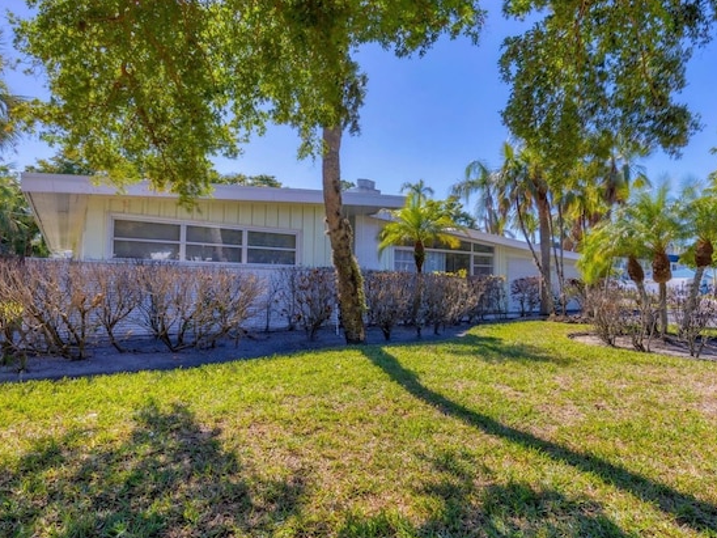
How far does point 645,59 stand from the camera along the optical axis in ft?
14.9

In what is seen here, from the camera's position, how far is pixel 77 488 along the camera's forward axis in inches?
104

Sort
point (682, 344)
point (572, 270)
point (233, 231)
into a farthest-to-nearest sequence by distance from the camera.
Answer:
point (572, 270), point (233, 231), point (682, 344)

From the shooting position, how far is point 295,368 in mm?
5672

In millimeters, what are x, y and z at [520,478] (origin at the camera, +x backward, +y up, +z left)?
(-2720, -1411, -1093)

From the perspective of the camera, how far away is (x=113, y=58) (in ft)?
15.4

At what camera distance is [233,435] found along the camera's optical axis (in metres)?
3.45

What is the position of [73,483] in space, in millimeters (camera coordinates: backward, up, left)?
(-2696, -1354, 1788)

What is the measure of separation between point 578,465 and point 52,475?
358cm

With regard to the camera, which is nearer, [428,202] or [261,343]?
[261,343]

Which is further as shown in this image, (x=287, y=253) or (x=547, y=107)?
(x=287, y=253)

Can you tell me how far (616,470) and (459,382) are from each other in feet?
7.40

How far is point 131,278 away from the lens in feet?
21.9

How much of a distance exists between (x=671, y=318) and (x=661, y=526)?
12846 mm

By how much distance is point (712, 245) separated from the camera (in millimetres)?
8467

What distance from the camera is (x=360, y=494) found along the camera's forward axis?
8.43 feet

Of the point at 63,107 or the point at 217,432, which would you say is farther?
the point at 63,107

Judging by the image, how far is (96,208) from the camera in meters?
9.62

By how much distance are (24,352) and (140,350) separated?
1.52 meters

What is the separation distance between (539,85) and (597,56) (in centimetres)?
69

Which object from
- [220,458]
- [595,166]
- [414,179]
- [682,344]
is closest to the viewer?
[220,458]

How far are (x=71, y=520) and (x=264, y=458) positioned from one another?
1.13m

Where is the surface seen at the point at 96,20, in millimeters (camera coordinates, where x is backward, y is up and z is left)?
(-4063, 2376, 2495)
